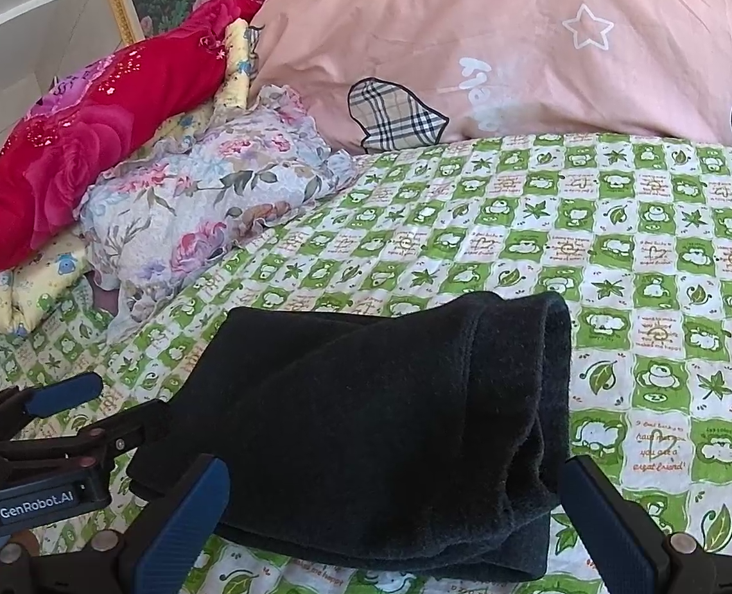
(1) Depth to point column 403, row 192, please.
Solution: 19.2 inches
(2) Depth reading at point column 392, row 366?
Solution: 6.6 inches
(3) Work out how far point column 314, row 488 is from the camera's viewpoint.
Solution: 6.5 inches
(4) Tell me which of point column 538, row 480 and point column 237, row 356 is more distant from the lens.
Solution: point column 237, row 356
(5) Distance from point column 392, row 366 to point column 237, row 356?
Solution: 5.1 inches
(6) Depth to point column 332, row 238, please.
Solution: 18.5 inches
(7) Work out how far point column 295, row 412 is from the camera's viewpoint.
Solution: 7.3 inches
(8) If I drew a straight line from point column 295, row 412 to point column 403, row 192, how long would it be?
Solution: 14.4 inches
